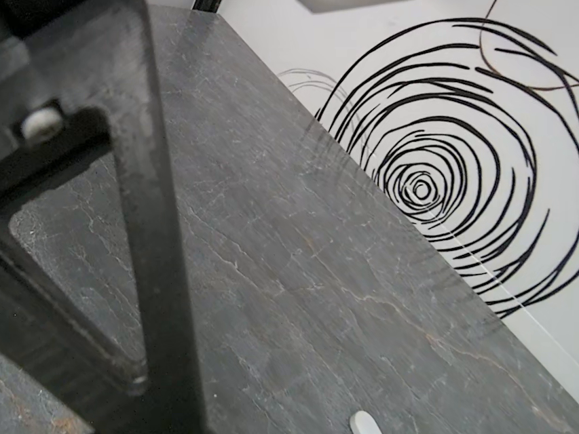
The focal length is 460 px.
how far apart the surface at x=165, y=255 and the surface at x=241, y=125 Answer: Around 452mm.
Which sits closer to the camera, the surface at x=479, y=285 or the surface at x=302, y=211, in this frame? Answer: The nearer one is the surface at x=302, y=211.
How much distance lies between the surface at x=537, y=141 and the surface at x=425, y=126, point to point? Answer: Approximately 104mm.
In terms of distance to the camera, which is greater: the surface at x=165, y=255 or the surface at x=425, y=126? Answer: The surface at x=425, y=126 lies farther out.
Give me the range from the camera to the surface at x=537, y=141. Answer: Close to 543mm.
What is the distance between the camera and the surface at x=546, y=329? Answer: 552mm or so.
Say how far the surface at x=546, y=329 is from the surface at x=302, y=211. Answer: That's roughly 266mm.
